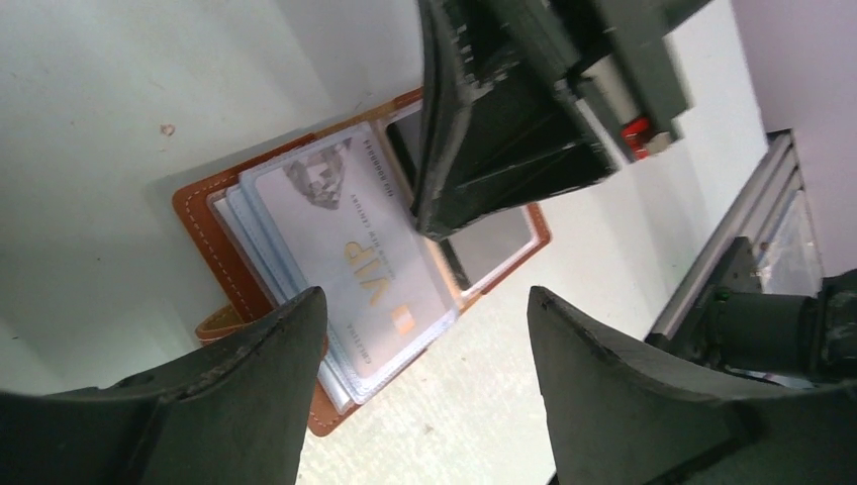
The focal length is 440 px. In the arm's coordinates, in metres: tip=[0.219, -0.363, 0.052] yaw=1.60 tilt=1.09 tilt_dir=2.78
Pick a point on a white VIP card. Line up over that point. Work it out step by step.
White VIP card: at (325, 199)
Going straight down, the gripper lands at: (380, 293)
Gap right in the picture ≈ -0.024 m
Gap up in the picture ≈ 0.036 m
Picture right, in the arm's axes = (cos(yaw), sin(yaw)) = (cos(1.60), sin(1.60)) = (-0.029, 1.000)
Picture up, in the arm's axes = (-sin(yaw), cos(yaw)) = (-1.000, -0.029)
Move = gap right × picture right + gap up × picture up = -0.024 × (-0.029, 1.000) + 0.036 × (-1.000, -0.029) = (-0.035, -0.025) m
Target = tip + move = (0.219, -0.363) + (-0.035, -0.025) = (0.184, -0.388) m
Length of the move = √((-0.035)² + (-0.025)²) = 0.043 m
Lined up already (within 0.02 m)? 0.043 ≥ 0.02, so no
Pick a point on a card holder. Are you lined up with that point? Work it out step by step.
Card holder: at (197, 199)
Going straight down, the gripper lands at: (380, 293)
Gap right in the picture ≈ -0.066 m
Gap up in the picture ≈ 0.033 m
Picture right, in the arm's axes = (cos(yaw), sin(yaw)) = (cos(1.60), sin(1.60)) = (-0.029, 1.000)
Picture up, in the arm's axes = (-sin(yaw), cos(yaw)) = (-1.000, -0.029)
Move = gap right × picture right + gap up × picture up = -0.066 × (-0.029, 1.000) + 0.033 × (-1.000, -0.029) = (-0.031, -0.067) m
Target = tip + move = (0.219, -0.363) + (-0.031, -0.067) = (0.188, -0.430) m
Length of the move = √((-0.031)² + (-0.067)²) = 0.074 m
Lined up (within 0.02 m)? 0.074 ≥ 0.02, so no
